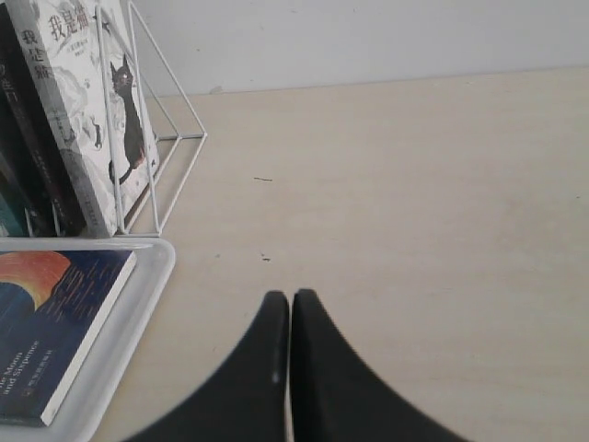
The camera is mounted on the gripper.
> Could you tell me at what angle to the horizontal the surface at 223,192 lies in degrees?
0
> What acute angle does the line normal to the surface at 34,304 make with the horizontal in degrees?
89
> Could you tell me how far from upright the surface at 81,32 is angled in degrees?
2
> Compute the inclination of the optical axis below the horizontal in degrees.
39
